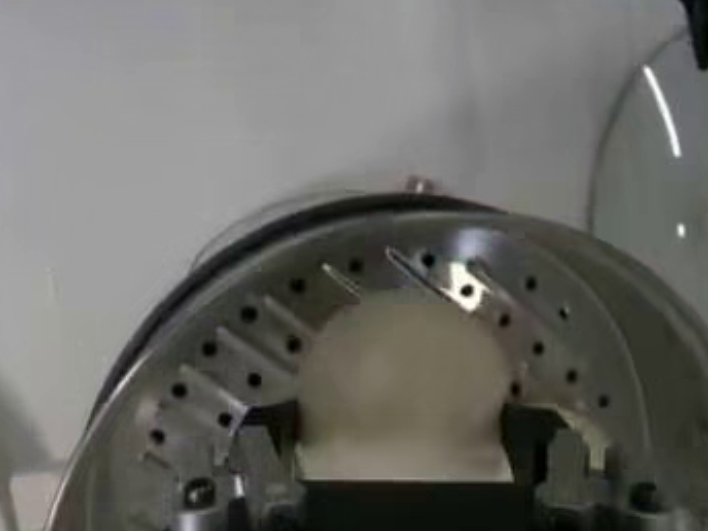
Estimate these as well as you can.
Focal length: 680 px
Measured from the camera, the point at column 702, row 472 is 29.9 cm away.
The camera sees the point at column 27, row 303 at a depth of 41.5 cm.
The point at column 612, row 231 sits 49.1 cm from the camera.
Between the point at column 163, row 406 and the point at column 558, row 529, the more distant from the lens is the point at column 163, row 406.
